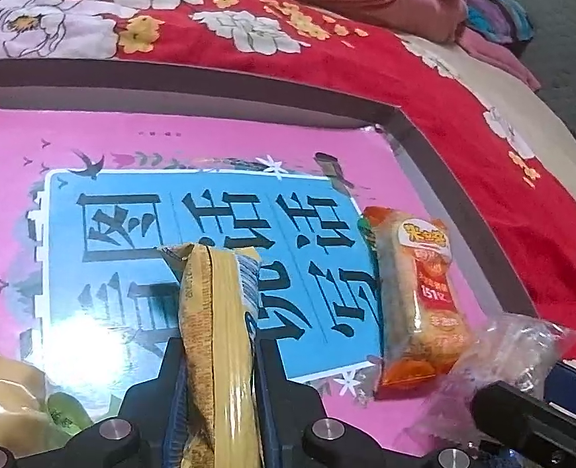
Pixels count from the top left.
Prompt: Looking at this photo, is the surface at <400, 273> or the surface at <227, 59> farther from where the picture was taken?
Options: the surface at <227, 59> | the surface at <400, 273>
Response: the surface at <227, 59>

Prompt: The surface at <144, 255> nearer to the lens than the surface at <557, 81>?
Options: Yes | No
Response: Yes

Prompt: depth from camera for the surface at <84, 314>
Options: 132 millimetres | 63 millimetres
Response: 132 millimetres

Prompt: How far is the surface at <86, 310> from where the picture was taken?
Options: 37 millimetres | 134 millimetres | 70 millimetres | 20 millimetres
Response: 134 millimetres

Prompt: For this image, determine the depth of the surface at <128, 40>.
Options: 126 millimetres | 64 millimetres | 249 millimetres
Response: 249 millimetres

